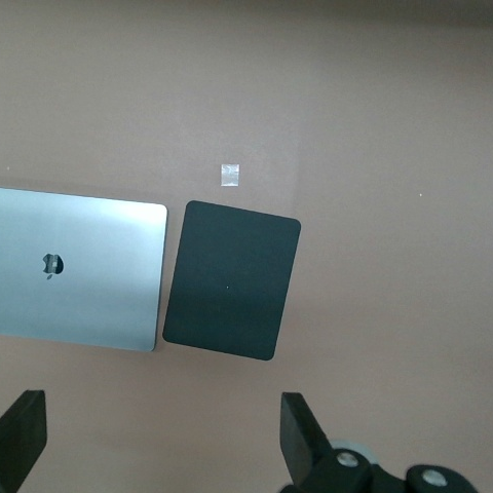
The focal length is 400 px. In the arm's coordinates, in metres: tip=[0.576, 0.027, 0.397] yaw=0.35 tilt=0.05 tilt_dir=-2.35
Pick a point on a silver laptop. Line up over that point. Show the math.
Silver laptop: pixel (49, 266)
Spot straight below the gripper: (196, 263)
Error right in the picture ≈ -0.207 m
Error up in the picture ≈ 0.000 m
Picture right, in the arm's axes = (cos(yaw), sin(yaw)) = (cos(0.35), sin(0.35)) = (0.939, 0.343)
Picture up, in the arm's axes = (-sin(yaw), cos(yaw)) = (-0.343, 0.939)
Move = error right · picture right + error up · picture up = -0.207 · (0.939, 0.343) + 0.000 · (-0.343, 0.939) = (-0.194, -0.071) m
Target = tip + move = (0.576, 0.027) + (-0.194, -0.071) = (0.382, -0.044) m
Length of the move = √((-0.194)² + (-0.071)²) = 0.207 m
Lined up before the move (within 0.02 m)? 0.207 ≥ 0.02, so no
